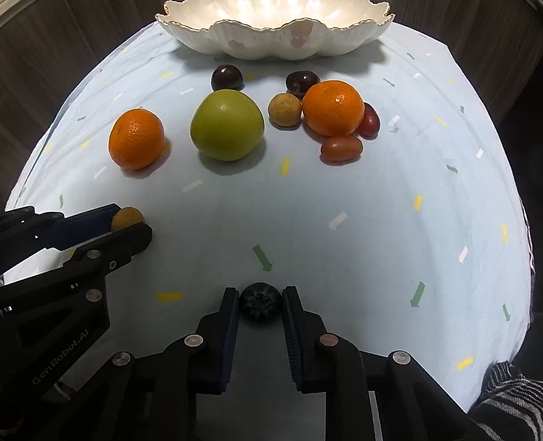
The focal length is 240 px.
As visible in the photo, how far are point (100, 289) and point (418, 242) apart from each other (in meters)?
0.17

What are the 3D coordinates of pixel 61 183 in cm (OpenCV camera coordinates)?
(-20.0, -3.8, 16.5)

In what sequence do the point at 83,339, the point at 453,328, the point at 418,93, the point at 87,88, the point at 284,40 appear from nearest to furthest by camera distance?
the point at 83,339, the point at 453,328, the point at 284,40, the point at 418,93, the point at 87,88

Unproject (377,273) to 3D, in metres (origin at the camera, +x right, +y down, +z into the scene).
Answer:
(0.061, 0.030, 0.128)

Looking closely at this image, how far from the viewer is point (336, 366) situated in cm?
6.1

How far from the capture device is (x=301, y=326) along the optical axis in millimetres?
84

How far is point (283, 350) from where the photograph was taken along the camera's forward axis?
11.3 centimetres

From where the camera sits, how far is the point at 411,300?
119 mm

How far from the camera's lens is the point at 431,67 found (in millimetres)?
225

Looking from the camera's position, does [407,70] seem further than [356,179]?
Yes

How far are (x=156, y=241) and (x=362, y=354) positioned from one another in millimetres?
130

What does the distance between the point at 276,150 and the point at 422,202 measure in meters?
0.11

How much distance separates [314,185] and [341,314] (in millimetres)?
81

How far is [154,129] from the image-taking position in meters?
0.15

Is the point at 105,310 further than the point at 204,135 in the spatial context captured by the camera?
No

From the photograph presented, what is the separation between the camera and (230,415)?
0.320ft

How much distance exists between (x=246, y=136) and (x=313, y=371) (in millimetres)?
126

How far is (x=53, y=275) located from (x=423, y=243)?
19.9 centimetres

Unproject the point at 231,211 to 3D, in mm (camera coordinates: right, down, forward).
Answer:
(-24, -6, 148)

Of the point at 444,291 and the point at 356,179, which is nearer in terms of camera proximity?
the point at 444,291

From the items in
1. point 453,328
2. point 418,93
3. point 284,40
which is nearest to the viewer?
point 453,328

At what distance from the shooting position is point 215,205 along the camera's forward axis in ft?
0.49

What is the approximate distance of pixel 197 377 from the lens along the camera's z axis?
60 mm
